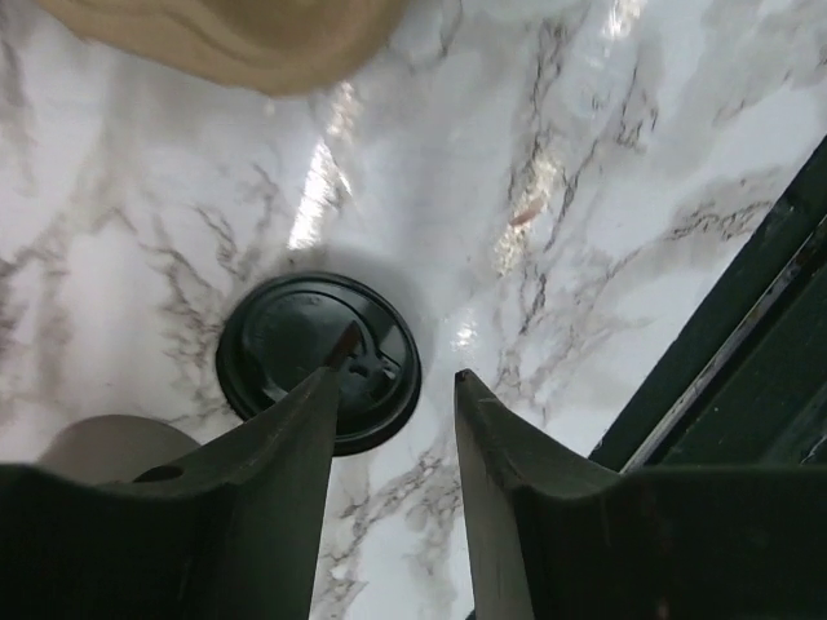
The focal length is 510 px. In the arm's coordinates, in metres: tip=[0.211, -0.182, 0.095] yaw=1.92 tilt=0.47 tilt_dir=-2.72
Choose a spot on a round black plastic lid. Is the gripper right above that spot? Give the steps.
Round black plastic lid: at (286, 328)
Spot straight below the gripper: (410, 284)
Error right in the image ~ -0.057 m
Error up in the image ~ -0.020 m
Image right, in the arm's axes = (cos(yaw), sin(yaw)) = (cos(1.92), sin(1.92)) = (-0.342, 0.940)
Image up, in the arm's axes = (-sin(yaw), cos(yaw)) = (-0.940, -0.342)
Move = error right * image right + error up * image up = -0.057 * (-0.342, 0.940) + (-0.020) * (-0.940, -0.342) = (0.038, -0.047) m
Goal = tip + move = (0.211, -0.182) + (0.038, -0.047) = (0.249, -0.229) m
Distance to move = sqrt(0.038**2 + (-0.047)**2) = 0.060 m
Lined up (within 0.02 m)? 0.060 >= 0.02, so no
